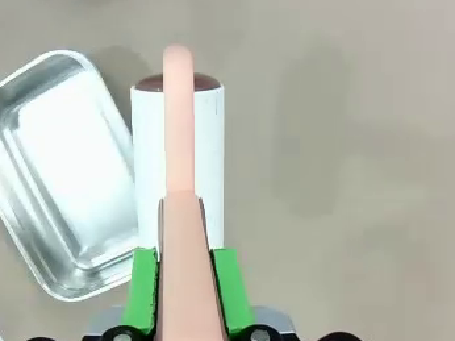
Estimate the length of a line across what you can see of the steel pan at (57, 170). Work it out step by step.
True span ~ 18.6 cm
Edges: (12, 73), (122, 283)
Span in pixels = sqrt((122 - 12)**2 + (283 - 73)**2) = 237 px
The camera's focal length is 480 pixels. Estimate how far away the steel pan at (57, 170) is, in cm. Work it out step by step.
Depth = focal length * true span / span in pixels = 480 * 18.6 / 237 = 37.7 cm
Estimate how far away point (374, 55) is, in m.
0.369
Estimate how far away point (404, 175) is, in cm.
38.3
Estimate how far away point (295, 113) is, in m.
0.385
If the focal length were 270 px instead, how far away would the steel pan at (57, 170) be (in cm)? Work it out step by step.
Depth = focal length * true span / span in pixels = 270 * 18.6 / 237 = 21.2 cm
